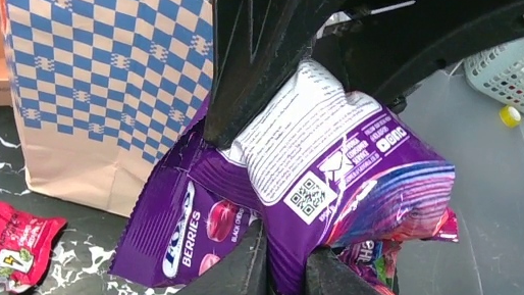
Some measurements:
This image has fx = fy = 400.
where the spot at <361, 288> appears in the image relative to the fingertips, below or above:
below
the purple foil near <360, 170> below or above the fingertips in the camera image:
above
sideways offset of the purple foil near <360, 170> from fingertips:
right: 22 mm
